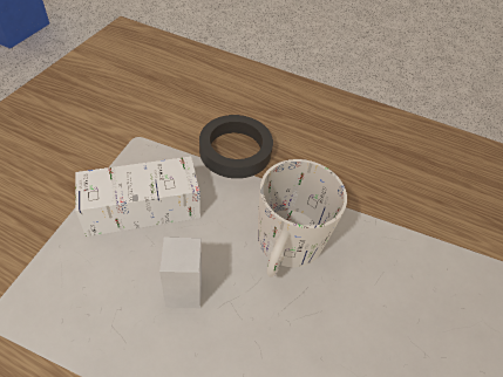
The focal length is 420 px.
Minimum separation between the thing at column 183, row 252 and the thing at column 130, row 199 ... 7 cm
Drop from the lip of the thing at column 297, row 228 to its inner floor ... 9 cm
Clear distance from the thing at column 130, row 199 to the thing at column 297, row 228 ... 7 cm
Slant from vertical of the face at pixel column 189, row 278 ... 1 deg
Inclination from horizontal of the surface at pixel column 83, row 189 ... 0 deg
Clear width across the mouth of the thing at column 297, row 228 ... 9 cm
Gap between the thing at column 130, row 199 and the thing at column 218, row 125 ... 3 cm
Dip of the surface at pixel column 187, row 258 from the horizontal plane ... 0 deg
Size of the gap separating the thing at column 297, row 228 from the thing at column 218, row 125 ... 6 cm
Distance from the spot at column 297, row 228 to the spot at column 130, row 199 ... 19 cm
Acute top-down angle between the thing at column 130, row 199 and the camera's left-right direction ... 15 deg
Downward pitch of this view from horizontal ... 51 deg
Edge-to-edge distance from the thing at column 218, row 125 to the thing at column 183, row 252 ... 15 cm
